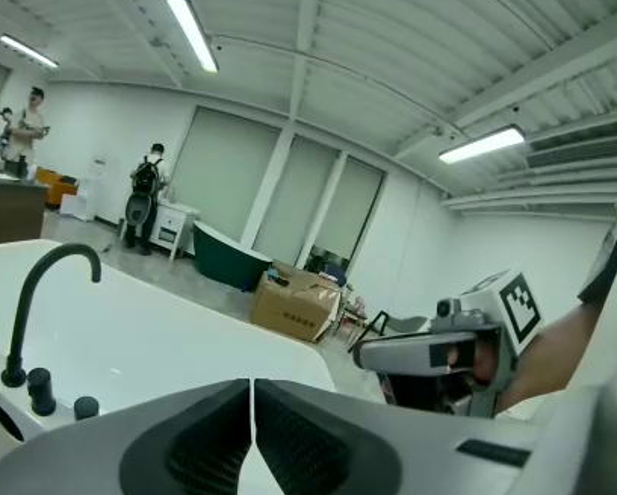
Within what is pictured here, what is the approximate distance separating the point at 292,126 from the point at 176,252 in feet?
9.388

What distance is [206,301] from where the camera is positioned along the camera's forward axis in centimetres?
222.7

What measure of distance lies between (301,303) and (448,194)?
3549 millimetres

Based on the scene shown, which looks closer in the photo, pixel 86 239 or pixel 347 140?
pixel 86 239

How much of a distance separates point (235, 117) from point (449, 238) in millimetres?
4371

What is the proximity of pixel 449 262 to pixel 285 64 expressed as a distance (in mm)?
3924

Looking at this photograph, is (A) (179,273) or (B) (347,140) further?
(B) (347,140)

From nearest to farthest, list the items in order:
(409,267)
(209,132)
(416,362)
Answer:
1. (416,362)
2. (209,132)
3. (409,267)

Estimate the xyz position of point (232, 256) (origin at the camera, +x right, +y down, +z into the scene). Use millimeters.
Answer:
(-1010, 114, 2930)

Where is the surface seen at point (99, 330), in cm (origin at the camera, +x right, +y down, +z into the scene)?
(-91.8, 36.9, 70.1)

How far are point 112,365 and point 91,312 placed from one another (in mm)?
270

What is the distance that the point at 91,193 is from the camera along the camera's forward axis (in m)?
2.756

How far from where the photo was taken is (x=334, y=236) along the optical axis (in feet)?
13.239

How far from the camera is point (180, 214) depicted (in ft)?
9.767

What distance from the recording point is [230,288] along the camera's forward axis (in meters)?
2.955

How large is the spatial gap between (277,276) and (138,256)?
6.329 ft

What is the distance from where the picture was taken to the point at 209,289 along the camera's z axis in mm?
2577

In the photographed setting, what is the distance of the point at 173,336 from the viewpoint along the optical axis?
808 mm

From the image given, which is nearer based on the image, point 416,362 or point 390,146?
point 416,362

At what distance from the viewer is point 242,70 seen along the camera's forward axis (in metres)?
2.774

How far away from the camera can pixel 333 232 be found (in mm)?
4026

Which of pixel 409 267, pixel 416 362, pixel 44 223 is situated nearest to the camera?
pixel 416 362

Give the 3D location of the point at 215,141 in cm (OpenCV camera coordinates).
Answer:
(-151.9, -188.3, 357.8)
